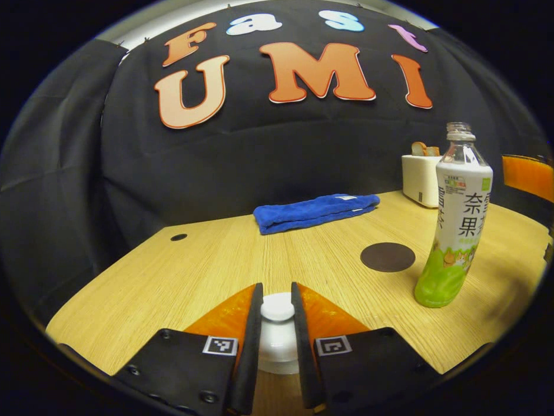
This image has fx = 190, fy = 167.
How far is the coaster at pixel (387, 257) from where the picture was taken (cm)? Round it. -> About 27 cm.
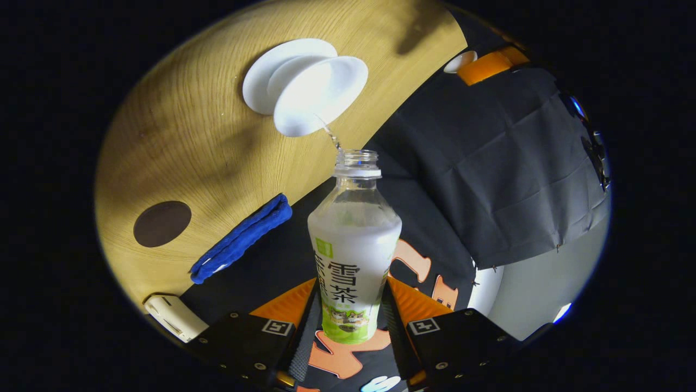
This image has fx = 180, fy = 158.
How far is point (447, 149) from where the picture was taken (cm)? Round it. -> About 75 cm.
